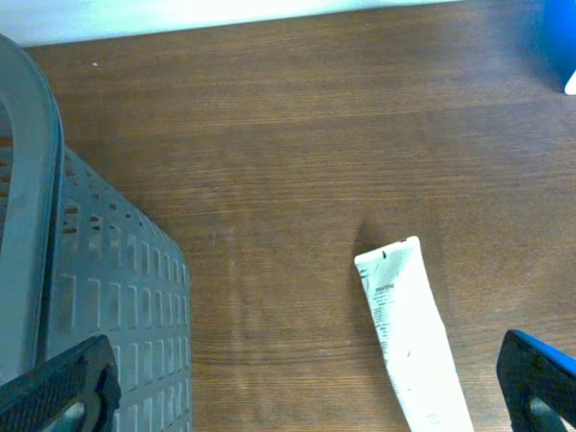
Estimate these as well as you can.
the grey basket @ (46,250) camera depth (meters): 0.15
required lateral move for the grey basket: left
